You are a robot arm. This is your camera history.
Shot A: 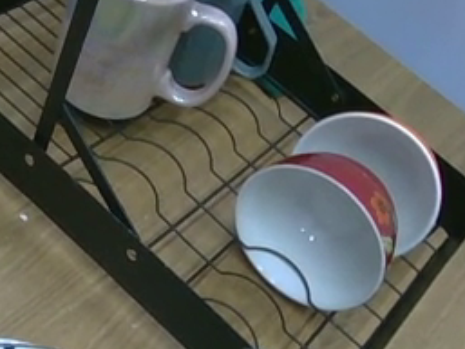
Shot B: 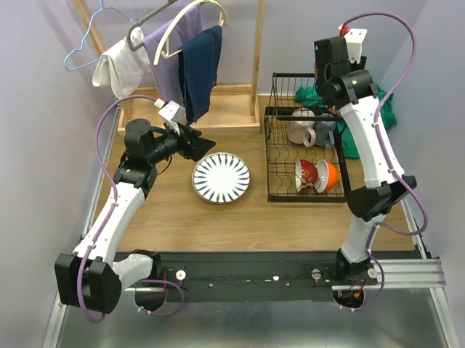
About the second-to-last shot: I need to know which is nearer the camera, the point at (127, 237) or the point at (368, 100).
It looks like the point at (127, 237) is nearer.
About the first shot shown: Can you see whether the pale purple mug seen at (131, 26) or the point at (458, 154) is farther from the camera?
That would be the point at (458, 154).
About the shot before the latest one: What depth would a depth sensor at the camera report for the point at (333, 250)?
Approximately 50.5 cm.
